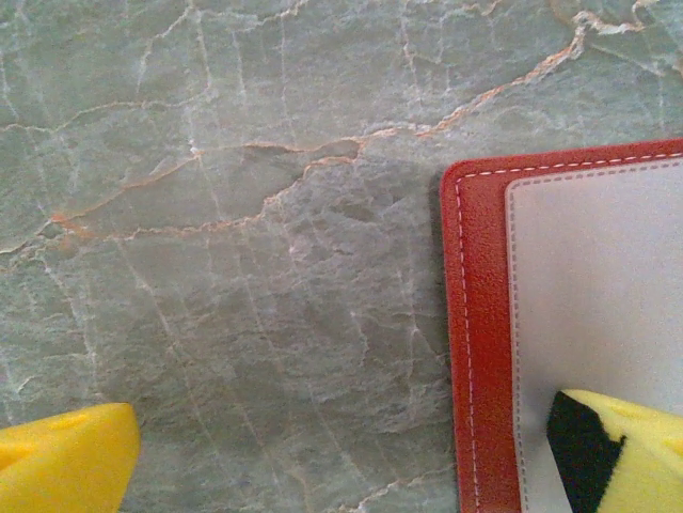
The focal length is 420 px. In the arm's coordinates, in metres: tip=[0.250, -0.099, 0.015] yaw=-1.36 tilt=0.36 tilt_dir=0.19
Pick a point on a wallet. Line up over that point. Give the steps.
Wallet: pixel (562, 241)
Going straight down, the gripper lands at: (341, 399)
Offset right in the picture ≈ 0.050 m
Offset up in the picture ≈ 0.037 m
Picture right, in the arm's axes = (cos(yaw), sin(yaw)) = (cos(-1.36), sin(-1.36)) = (0.209, -0.978)
Picture up, in the arm's axes = (-sin(yaw), cos(yaw)) = (0.978, 0.209)
Move = offset right * picture right + offset up * picture up = 0.050 * (0.209, -0.978) + 0.037 * (0.978, 0.209) = (0.047, -0.041) m
Target = tip + move = (0.250, -0.099) + (0.047, -0.041) = (0.297, -0.140) m
Length of the move = sqrt(0.047^2 + (-0.041)^2) = 0.062 m
Lined up to begin with (within 0.02 m)? 0.062 >= 0.02, so no
